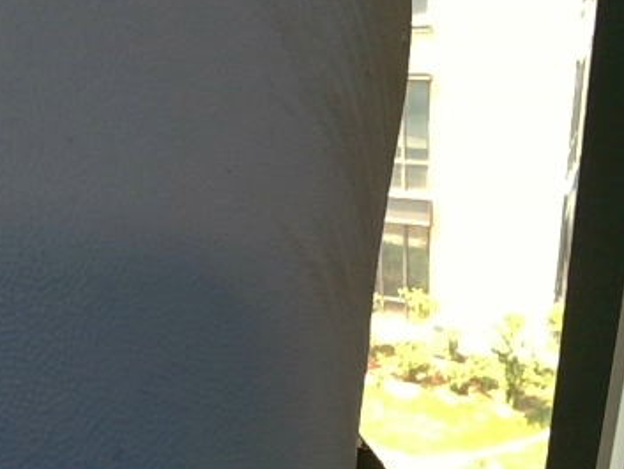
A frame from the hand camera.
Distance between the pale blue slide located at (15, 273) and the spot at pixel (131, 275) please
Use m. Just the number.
0.010
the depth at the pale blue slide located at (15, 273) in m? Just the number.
0.061
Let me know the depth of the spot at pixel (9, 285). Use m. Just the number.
0.061
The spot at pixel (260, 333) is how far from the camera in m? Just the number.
0.068
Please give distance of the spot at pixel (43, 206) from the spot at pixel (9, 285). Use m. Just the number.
0.008
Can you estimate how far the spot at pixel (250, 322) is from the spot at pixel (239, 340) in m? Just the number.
0.002
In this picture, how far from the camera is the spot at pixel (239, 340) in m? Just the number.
0.067
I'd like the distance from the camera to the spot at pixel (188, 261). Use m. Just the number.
0.066
